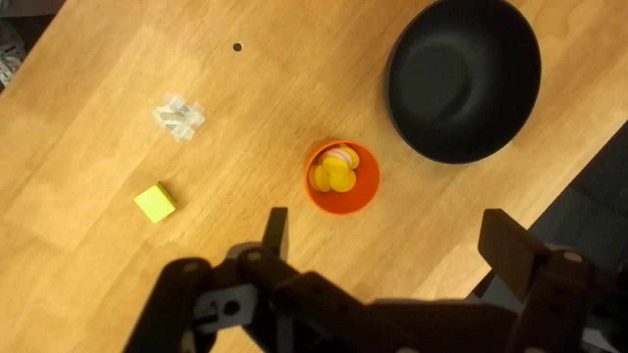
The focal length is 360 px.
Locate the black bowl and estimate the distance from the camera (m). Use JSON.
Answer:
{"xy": [463, 84], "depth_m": 0.431}

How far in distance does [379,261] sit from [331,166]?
0.162m

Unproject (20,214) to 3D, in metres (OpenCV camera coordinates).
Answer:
(-0.325, 0.039, 0.397)

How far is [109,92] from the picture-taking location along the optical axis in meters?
0.380

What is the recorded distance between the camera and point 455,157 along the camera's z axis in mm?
396

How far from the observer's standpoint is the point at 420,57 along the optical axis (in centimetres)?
41.6

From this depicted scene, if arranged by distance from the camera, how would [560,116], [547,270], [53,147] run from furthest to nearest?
[560,116] > [53,147] > [547,270]

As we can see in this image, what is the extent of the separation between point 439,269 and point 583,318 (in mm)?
430

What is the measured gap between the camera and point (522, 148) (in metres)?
0.465

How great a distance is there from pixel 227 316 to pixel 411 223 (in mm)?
387

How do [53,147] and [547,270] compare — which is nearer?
[547,270]

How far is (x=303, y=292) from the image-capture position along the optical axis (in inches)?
3.55

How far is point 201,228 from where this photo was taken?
432 millimetres

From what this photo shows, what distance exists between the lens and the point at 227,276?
11.3 cm

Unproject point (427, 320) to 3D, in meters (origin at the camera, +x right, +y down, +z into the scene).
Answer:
(0.028, 0.035, 0.089)

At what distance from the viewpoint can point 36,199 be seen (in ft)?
1.299

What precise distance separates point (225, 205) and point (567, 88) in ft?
1.475

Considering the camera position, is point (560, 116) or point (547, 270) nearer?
point (547, 270)

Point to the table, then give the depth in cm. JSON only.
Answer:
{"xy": [235, 98], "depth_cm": 40.0}
